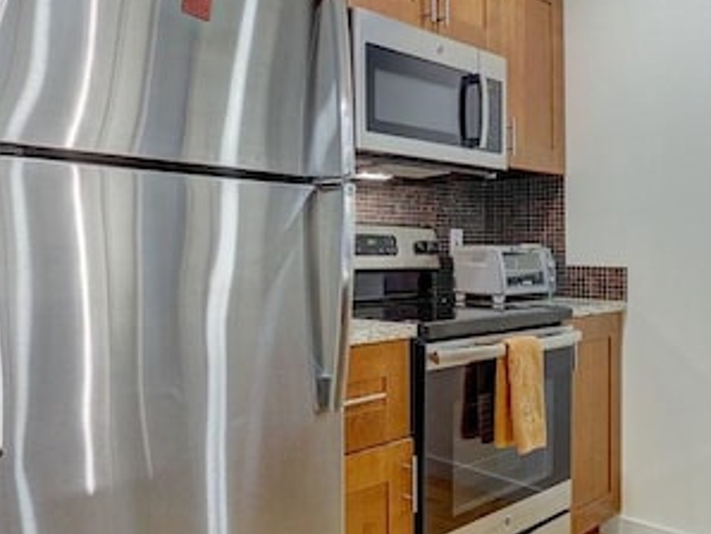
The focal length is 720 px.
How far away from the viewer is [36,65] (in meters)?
0.99

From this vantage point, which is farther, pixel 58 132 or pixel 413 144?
pixel 413 144

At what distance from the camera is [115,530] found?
110 cm

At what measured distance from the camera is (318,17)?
1.39 metres

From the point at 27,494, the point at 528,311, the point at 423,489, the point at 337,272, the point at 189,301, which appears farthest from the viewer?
the point at 528,311

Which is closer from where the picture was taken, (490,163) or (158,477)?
(158,477)

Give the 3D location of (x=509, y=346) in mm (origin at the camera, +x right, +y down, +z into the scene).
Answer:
(441, 230, 2126)

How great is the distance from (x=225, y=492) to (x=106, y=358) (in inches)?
13.7

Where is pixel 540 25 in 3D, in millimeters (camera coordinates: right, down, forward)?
(728, -966, 2886)

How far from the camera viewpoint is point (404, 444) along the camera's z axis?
6.16ft

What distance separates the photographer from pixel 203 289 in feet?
3.95

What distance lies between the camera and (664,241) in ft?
9.01

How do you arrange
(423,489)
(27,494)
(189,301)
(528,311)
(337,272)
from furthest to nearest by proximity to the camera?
(528,311)
(423,489)
(337,272)
(189,301)
(27,494)

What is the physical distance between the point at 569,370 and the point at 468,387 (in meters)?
0.54

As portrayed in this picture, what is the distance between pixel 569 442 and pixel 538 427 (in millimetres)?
381

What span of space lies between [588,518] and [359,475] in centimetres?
129

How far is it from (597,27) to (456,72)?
879mm

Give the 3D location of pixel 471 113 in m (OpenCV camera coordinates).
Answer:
(0.38, -0.52, 2.43)

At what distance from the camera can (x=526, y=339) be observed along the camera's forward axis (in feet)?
7.16

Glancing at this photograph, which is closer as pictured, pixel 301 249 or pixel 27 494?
pixel 27 494

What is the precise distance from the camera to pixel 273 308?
132 cm

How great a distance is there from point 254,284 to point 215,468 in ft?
1.06

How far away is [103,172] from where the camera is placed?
1.06 m
